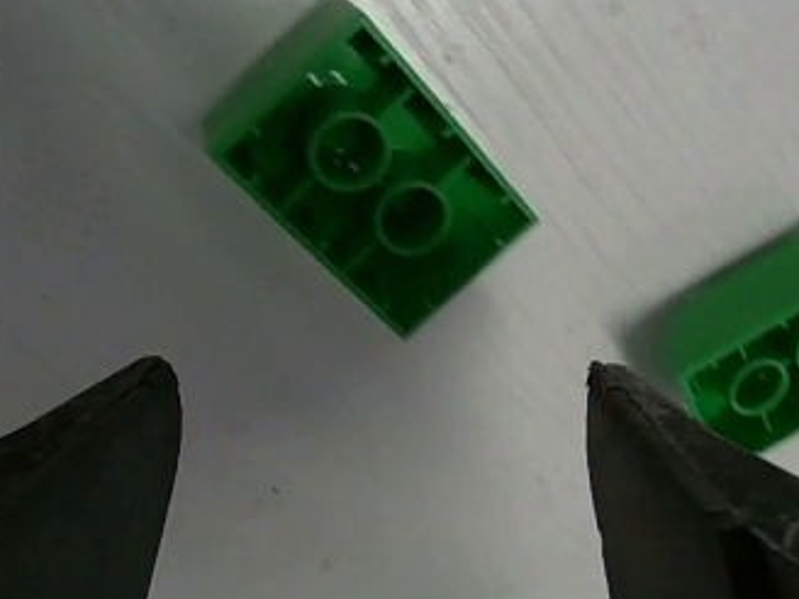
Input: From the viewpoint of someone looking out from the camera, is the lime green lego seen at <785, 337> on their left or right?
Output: right
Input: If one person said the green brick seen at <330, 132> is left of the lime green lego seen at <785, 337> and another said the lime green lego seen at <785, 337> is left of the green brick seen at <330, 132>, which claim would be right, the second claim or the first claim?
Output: the first claim
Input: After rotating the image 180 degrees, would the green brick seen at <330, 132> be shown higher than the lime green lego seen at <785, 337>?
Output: no
